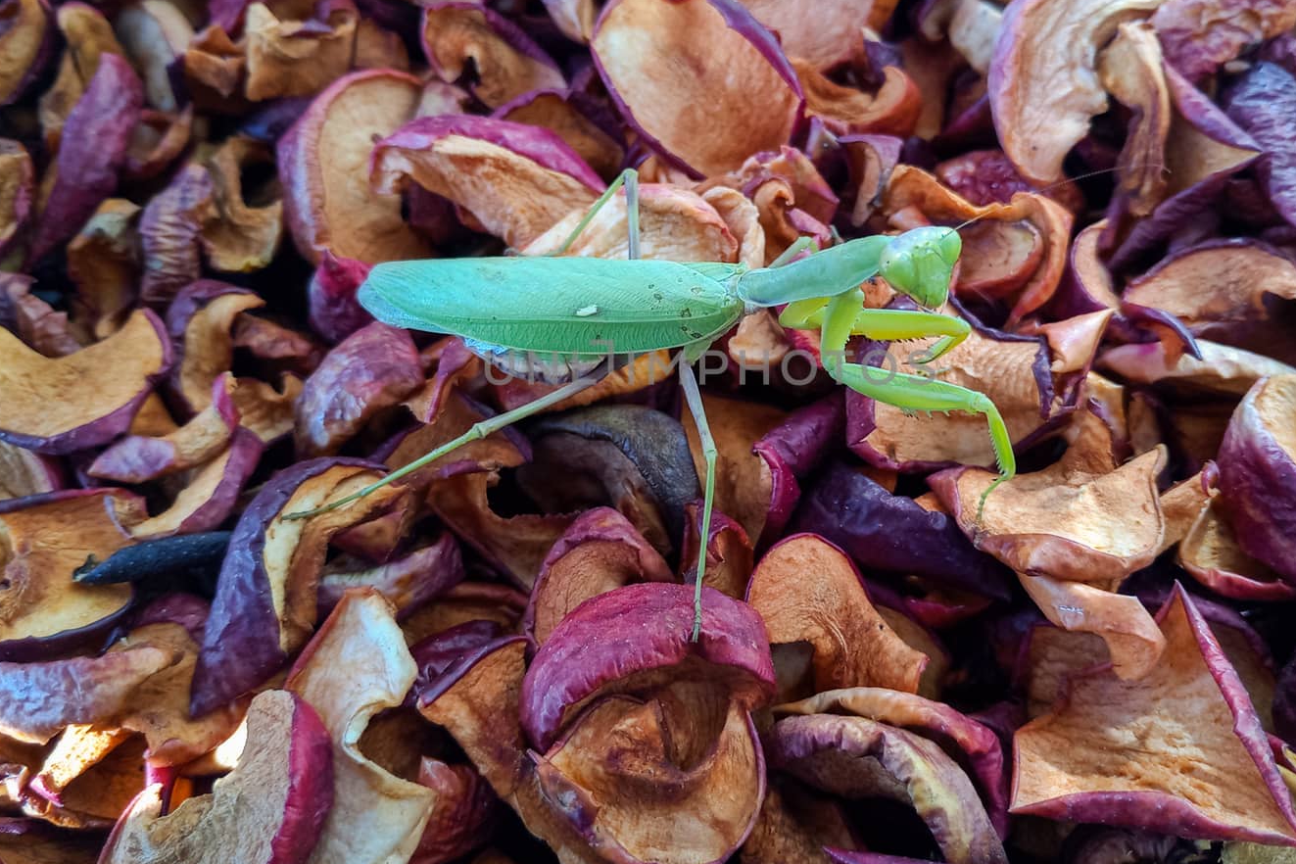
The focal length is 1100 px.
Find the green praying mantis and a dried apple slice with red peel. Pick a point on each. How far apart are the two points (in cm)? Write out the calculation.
Green praying mantis: pixel (674, 313), depth ≈ 12.9 cm
Dried apple slice with red peel: pixel (512, 781), depth ≈ 10.6 cm
Offset across the image ≈ 4.8 cm
Depth offset = 12.9 − 10.6 = 2.3 cm
Straight-line distance = √(offset across the image² + depth offset²) = √(4.8² + 2.3²) = 5.3 cm
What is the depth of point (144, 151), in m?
0.150
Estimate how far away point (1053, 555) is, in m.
0.107
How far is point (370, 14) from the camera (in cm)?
16.1
